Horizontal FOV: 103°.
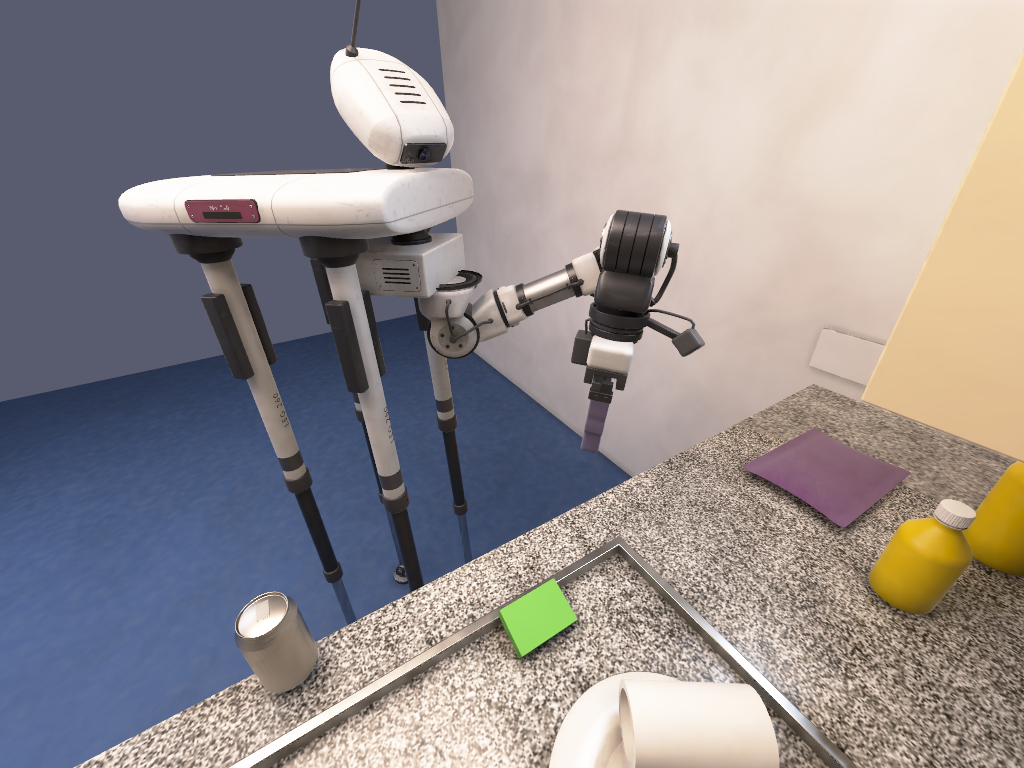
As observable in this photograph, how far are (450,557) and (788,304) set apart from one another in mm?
1546

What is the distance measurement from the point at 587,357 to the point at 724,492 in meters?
0.48

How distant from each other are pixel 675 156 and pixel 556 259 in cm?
81.8

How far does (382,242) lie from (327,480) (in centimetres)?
173.2

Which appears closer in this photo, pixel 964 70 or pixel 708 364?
pixel 964 70

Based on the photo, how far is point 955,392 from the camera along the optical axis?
23.0 cm

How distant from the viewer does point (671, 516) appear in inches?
28.47

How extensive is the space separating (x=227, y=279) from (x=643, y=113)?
145.7 cm

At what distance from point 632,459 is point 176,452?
8.581 ft

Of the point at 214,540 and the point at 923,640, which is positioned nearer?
the point at 923,640

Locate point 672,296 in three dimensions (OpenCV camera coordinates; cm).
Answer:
(62.3, -34.0, 157.8)

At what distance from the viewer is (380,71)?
63.8 centimetres

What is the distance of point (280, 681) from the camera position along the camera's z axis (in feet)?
1.58

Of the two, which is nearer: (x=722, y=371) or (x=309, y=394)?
(x=722, y=371)

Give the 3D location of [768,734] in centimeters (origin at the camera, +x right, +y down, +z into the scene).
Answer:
(24.0, 32.7, 38.0)

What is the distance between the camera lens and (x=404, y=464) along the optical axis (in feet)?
7.37

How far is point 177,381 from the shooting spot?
3.18 metres

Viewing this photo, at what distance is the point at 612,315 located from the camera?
45.0 centimetres

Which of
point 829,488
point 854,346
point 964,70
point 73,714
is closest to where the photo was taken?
point 829,488

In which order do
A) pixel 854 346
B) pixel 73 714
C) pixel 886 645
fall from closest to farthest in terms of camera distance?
pixel 886 645 → pixel 854 346 → pixel 73 714

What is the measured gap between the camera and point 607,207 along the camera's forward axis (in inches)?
68.37

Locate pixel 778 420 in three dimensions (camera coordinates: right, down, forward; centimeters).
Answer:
(63.2, 8.7, 96.4)

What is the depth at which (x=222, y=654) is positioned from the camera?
140.8cm
